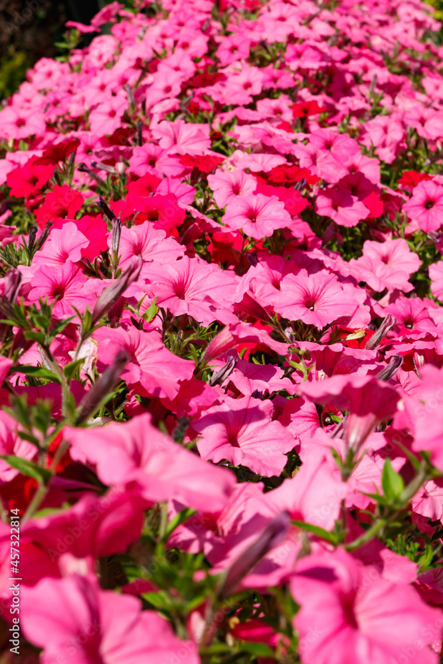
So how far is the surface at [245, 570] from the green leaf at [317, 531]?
Roughly 1.6 inches in a straight line.
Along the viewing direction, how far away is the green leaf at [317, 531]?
Approximately 11.5 inches.
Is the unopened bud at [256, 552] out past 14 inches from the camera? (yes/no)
no
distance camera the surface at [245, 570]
10.5 inches or so.
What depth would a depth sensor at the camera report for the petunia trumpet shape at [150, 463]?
11.0 inches or so.
